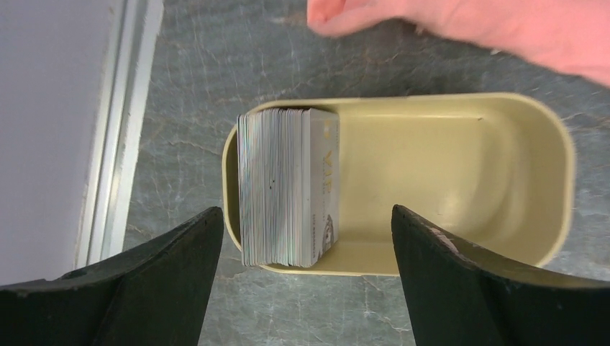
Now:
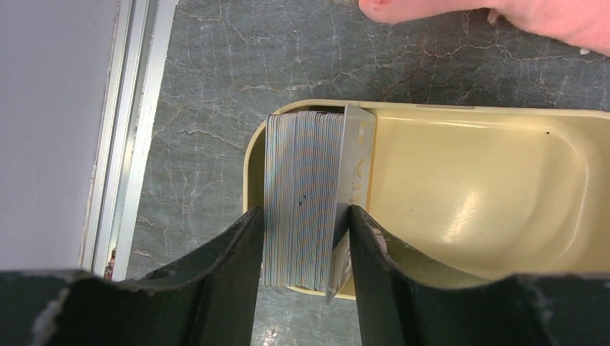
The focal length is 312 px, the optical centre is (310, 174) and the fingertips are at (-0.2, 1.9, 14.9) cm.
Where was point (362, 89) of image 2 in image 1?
[319, 94]
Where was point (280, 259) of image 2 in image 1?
[256, 240]
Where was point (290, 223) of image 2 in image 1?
[263, 205]
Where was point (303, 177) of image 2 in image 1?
[271, 164]
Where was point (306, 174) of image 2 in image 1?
[274, 161]
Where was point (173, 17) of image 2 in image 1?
[155, 46]
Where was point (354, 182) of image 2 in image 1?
[324, 169]
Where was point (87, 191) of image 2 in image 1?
[79, 210]
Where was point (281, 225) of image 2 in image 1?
[255, 209]
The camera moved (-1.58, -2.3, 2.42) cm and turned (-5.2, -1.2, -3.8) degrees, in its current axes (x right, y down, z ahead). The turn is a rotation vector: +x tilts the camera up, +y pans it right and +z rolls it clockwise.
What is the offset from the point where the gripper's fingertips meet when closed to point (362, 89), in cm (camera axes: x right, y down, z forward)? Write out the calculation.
In image 1: (319, 94)
Lens distortion: small
Without the rotation = (319, 94) rotated by (5.2, 1.2, 3.8) degrees = (332, 64)
Shift in x = 332 - 362 = -30 px
Pixels from centre = 332 - 310 = 22 px
Depth = (focal length * move right - pixels from centre * move ahead) / shift = (312 * (-1.58) - 22 * 2.42) / (-30) = (-492.96 - 53.24) / (-30) = -546.2 / (-30) = 18.2 cm
Right of the camera = (x - centre x) * depth / focal length = (362 - 310) * 18.2 / 312 = 3.0 cm
Down from the camera = (y - centre y) * depth / focal length = (89 - 174) * 18.2 / 312 = -5.0 cm
Offset = (right, down, depth) - fingertips = (3.0, -5.0, 18.2) - (-0.2, 1.9, 14.9) = (3.2, -6.9, 3.3) cm
If I closed now, would that point be between the fingertips? no
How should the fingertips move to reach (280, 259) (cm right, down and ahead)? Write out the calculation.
In image 1: (256, 240)
Lens distortion: small
Without the rotation = (256, 240) rotated by (5.2, 1.2, 3.8) degrees = (260, 207)
Shift in y = 207 - 259 = -52 px
Pixels from centre = 207 - 174 = 33 px
Depth = (focal length * move down - pixels from centre * move ahead) / shift = (312 * (-2.3) - 33 * 2.42) / (-52) = (-717.6 - 79.86) / (-52) = -797.46 / (-52) = 15.3 cm
Right of the camera = (x - centre x) * depth / focal length = (280 - 310) * 15.3 / 312 = -1.5 cm
Down from the camera = (y - centre y) * depth / focal length = (259 - 174) * 15.3 / 312 = 4.2 cm
Offset = (right, down, depth) - fingertips = (-1.5, 4.2, 15.3) - (-0.2, 1.9, 14.9) = (-1.3, 2.3, 0.4) cm
If I closed now, would that point be between the fingertips? maybe
